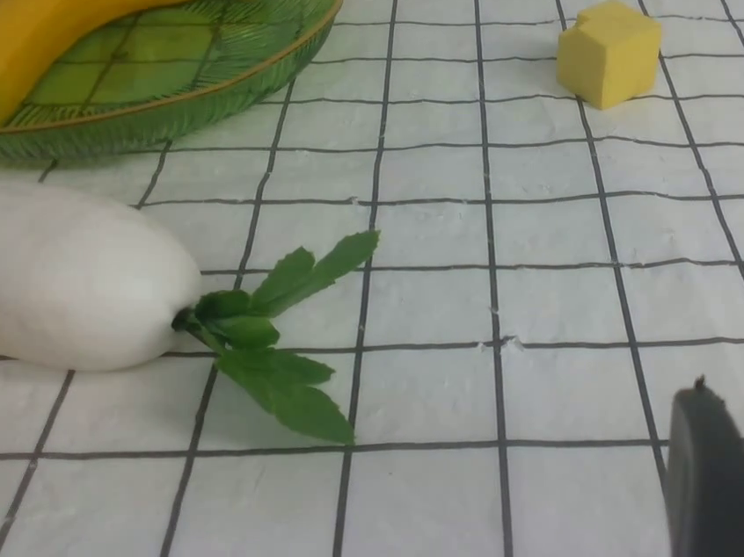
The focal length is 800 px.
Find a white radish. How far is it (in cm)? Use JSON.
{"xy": [45, 278], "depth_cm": 25.5}
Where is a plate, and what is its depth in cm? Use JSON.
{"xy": [181, 63], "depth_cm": 43.5}
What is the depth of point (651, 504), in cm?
24.2
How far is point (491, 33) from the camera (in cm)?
45.7
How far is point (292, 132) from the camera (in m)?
0.387
